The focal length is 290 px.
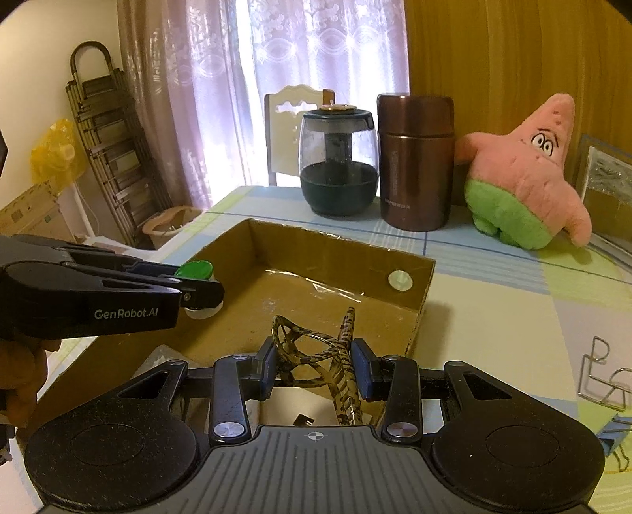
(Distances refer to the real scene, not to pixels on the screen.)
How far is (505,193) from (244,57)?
1.399 meters

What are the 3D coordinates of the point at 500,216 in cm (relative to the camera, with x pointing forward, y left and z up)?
(33.2, -24.6, 7.6)

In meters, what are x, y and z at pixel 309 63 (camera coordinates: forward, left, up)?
(1.095, 0.027, 0.949)

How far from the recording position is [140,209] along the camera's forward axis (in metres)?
1.803

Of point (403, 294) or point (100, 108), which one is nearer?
point (403, 294)

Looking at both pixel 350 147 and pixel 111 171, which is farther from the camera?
pixel 111 171

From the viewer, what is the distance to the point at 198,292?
0.582 ft

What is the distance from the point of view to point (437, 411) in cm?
17.6

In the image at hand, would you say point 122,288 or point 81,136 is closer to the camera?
point 122,288

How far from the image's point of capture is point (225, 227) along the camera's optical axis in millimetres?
459

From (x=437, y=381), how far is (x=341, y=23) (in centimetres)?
143.4

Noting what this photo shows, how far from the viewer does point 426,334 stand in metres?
0.260

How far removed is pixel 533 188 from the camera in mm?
281

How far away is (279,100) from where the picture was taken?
108.9cm

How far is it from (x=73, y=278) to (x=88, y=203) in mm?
1890

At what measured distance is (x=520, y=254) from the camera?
0.336 metres

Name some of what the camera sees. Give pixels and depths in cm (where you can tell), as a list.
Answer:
- green cap [194,270]: 19.6 cm
- wire puzzle [604,383]

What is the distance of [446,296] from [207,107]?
5.283 feet
